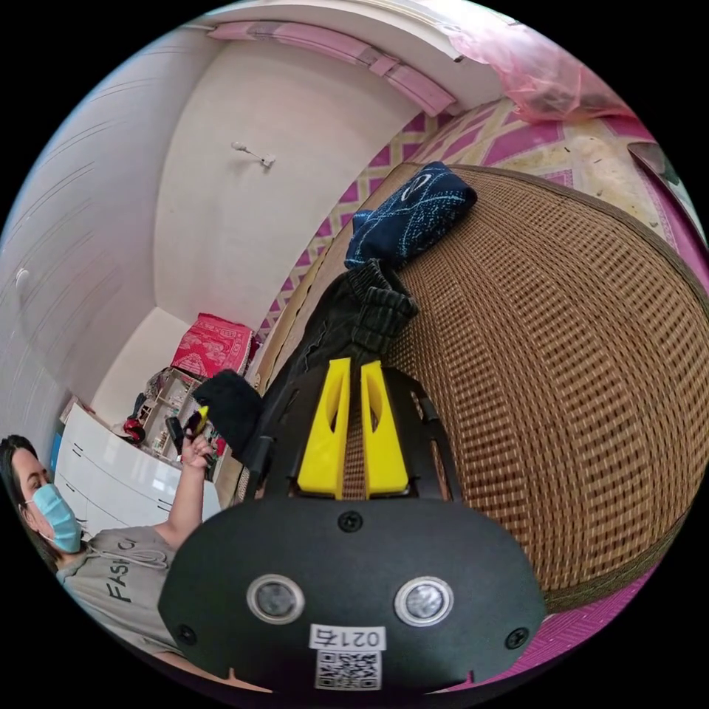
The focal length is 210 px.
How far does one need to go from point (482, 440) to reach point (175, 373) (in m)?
3.91

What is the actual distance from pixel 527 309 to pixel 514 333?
2.4 cm

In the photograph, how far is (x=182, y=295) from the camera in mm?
2688

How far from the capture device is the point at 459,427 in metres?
0.14

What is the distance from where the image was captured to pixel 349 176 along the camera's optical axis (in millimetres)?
1429

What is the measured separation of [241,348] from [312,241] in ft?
6.68

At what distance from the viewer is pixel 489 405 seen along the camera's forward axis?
0.13 metres

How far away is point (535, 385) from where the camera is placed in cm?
10.4

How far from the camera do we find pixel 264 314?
2.92 m

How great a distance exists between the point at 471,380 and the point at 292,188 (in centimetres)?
225.3

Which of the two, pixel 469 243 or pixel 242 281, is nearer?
pixel 469 243

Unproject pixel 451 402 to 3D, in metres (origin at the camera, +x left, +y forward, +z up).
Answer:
(-0.075, 0.156, -0.034)

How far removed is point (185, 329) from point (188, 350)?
87.8 cm

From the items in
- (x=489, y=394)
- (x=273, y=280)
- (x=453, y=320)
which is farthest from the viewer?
(x=273, y=280)

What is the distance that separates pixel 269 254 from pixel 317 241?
2.084 ft

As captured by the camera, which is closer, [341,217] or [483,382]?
[483,382]

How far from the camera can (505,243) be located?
16.6cm

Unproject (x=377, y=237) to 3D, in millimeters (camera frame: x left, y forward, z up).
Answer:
(-35, 330, 215)

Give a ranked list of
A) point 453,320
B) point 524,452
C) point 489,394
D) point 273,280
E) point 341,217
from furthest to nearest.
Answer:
point 273,280 > point 341,217 > point 453,320 > point 489,394 > point 524,452

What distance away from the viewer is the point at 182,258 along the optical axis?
211.5 centimetres

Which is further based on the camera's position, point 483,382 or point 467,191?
point 467,191

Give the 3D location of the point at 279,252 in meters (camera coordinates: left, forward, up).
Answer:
(0.894, 2.112, 1.229)

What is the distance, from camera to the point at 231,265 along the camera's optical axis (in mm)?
2264
